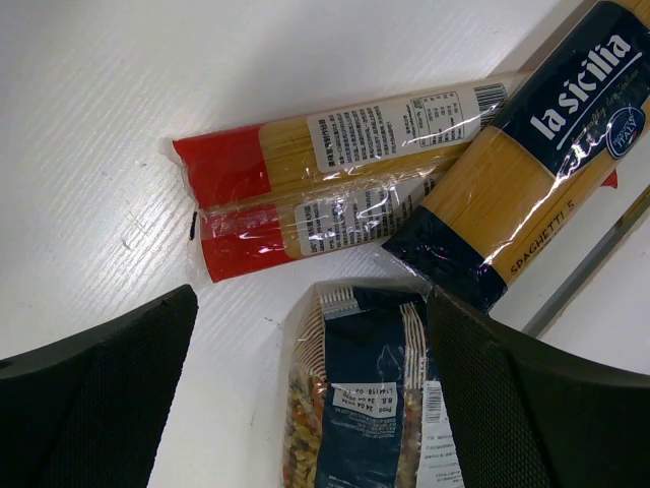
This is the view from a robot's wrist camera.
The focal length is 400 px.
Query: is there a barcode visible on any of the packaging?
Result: yes
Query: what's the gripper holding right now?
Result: nothing, jaws look open
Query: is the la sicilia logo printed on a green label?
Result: no, the label is dark blue
Query: Find the depth of the blue pasta bag @ (x=361, y=407). Use cm.
Result: 23.1
